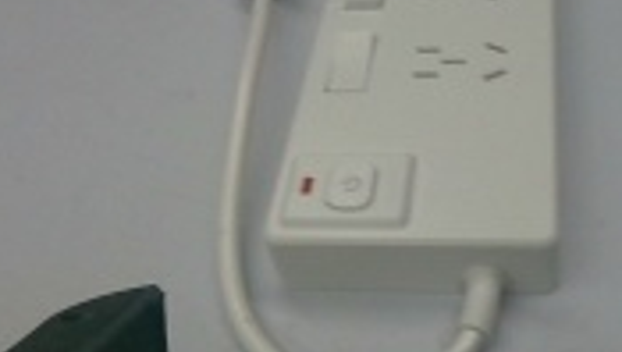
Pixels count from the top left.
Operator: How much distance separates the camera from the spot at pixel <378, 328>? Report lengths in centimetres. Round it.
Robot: 23
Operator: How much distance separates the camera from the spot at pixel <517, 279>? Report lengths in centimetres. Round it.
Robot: 22
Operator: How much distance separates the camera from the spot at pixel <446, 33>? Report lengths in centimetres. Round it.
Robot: 28
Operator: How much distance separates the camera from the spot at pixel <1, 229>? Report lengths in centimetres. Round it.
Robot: 29
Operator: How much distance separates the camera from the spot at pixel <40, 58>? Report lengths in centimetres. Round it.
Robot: 36
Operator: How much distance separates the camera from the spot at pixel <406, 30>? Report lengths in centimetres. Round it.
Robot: 28
